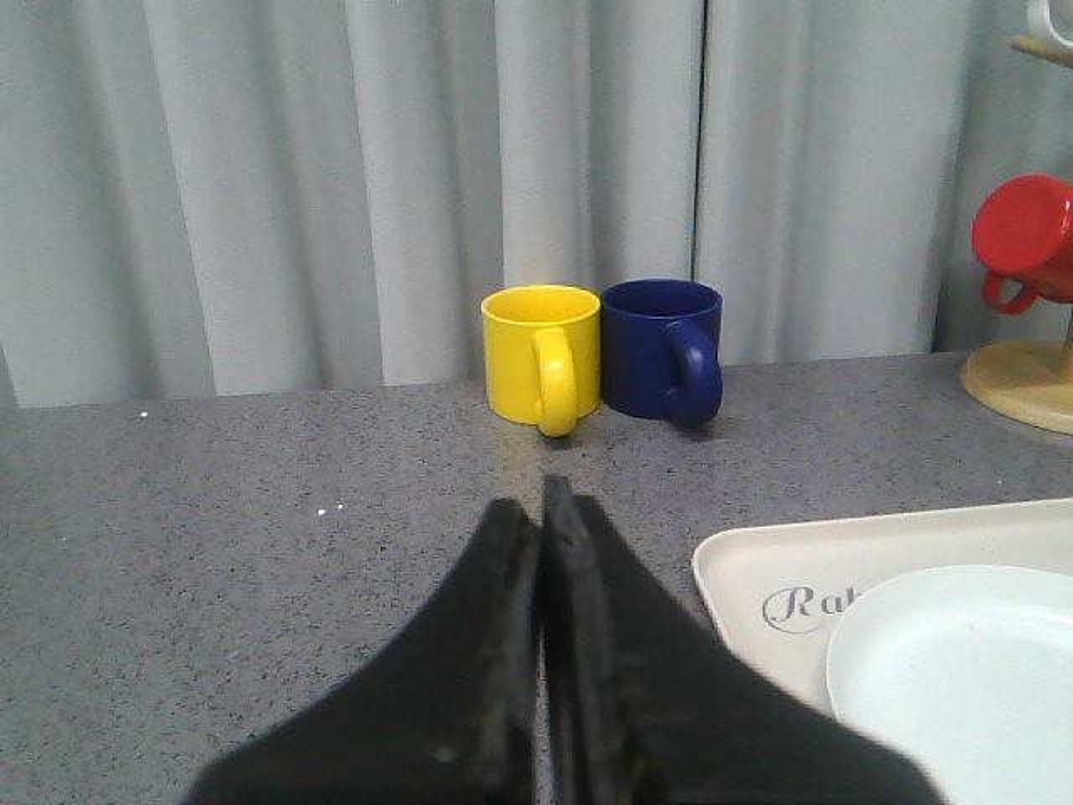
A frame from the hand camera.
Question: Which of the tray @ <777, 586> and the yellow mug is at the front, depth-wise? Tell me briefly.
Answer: Closer: the tray

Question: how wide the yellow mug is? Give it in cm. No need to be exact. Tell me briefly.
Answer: Around 8 cm across.

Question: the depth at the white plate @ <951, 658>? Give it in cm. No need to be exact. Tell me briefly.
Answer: The white plate @ <951, 658> sits about 37 cm away.

